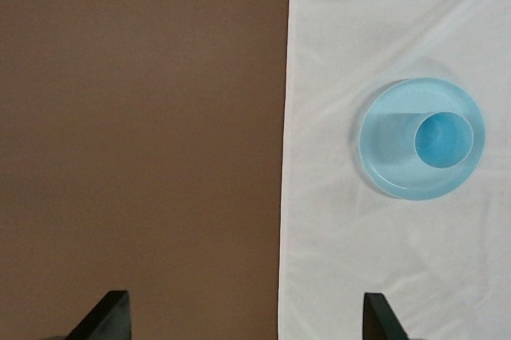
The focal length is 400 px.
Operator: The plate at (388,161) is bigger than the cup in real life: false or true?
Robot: true
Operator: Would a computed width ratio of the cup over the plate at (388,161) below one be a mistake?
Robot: no
